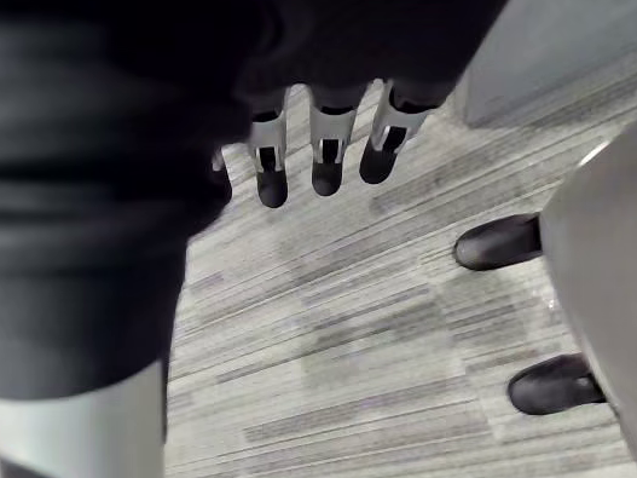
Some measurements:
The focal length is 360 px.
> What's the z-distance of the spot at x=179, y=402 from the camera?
76.1 cm.
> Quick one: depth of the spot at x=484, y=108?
56.9 cm.
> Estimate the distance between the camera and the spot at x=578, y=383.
53.4 cm.
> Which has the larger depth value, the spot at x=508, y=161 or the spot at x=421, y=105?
The spot at x=508, y=161.
